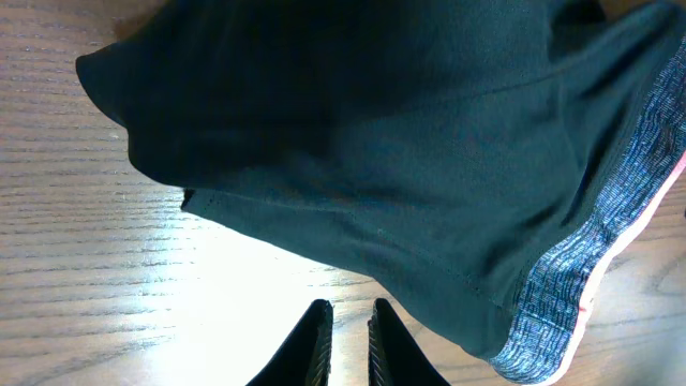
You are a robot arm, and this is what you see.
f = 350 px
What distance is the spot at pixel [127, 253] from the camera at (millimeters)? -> Relative to the camera, the spot at pixel [127, 253] sits at a depth of 151 mm.
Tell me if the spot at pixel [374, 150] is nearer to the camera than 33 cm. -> Yes
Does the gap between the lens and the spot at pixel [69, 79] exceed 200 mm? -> No
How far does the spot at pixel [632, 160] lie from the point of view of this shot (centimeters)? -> Measured from the camera, the spot at pixel [632, 160] is 18.9 cm away.
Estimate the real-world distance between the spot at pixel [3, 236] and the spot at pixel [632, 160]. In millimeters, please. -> Taking depth into account, the spot at pixel [3, 236] and the spot at pixel [632, 160] are 298 mm apart.
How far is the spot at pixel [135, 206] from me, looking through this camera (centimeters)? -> The spot at pixel [135, 206] lies at roughly 14.6 cm from the camera.
